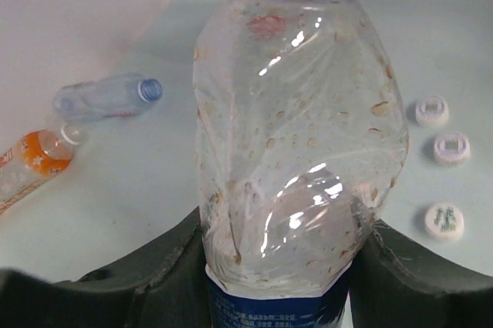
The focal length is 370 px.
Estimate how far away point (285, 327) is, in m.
0.093
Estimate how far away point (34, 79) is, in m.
0.567
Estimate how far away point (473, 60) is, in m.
0.373
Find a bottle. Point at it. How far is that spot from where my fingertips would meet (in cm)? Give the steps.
Where the fingertips would meet: pixel (285, 204), depth ≈ 14.9 cm
Bottle: pixel (38, 157), depth ≈ 49.0 cm
Ahead = object depth - fingertip depth = 49.0 - 14.9 = 34.1 cm
Right of the fingertips ≈ -33.8 cm
Down from the fingertips ≈ -2.2 cm
Distance = sqrt(ahead^2 + right^2 + down^2) = sqrt(34.1^2 + (-33.8)^2 + (-2.2)^2) = 48.1 cm
